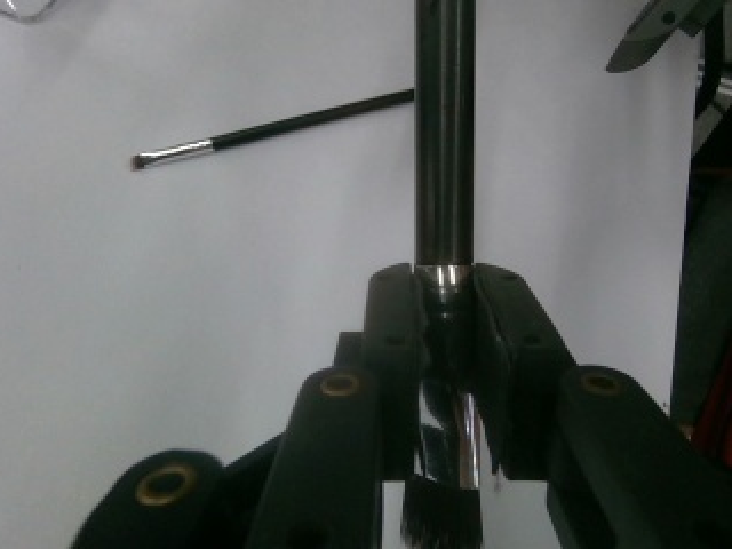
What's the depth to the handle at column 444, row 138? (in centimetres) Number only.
8.0

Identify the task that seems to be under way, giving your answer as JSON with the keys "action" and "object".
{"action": "grasping", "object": "brush"}

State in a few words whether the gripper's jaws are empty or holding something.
Holding something

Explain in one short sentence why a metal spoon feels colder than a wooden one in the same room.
Metal conducts heat away from your hand faster than wood does.

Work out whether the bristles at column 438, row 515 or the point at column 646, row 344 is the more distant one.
point at column 646, row 344

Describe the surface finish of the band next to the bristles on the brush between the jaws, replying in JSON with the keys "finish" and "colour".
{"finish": "shiny, reflective", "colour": "silver"}

